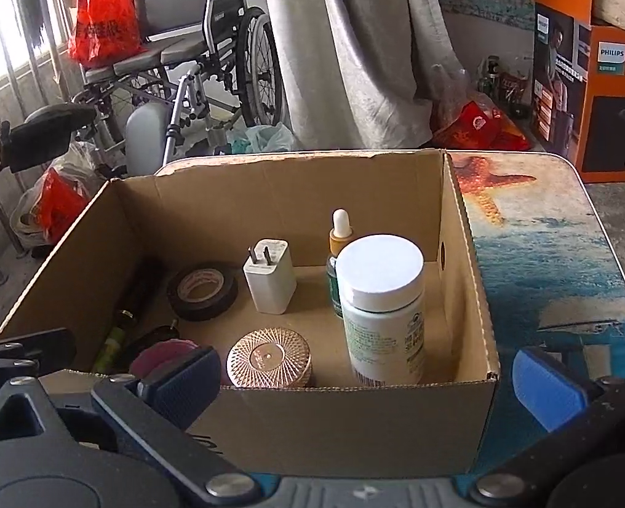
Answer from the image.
(1) Hey, which is nearer the camera, the open cardboard box near x=284, y=211 or the white bottle near x=382, y=315?
Solution: The white bottle
(2) If I'm looking through this camera, how far away is the sea-print table near x=543, y=267? (in cm)
Solution: 40.7 cm
(3) Pick the nearer of the gold-lidded jar near x=267, y=358 and the spot at x=297, y=98.
Solution: The gold-lidded jar near x=267, y=358
(4) Which one is farther, camera-wise: the spot at x=526, y=135 or the spot at x=391, y=436?
Solution: The spot at x=526, y=135
(5) How far back from the lens is the spot at x=159, y=202? (in cm)
Solution: 43.4 cm
(6) Where along the depth axis is the spot at x=392, y=45, counting from the camera? (in cm)
Solution: 129.0 cm
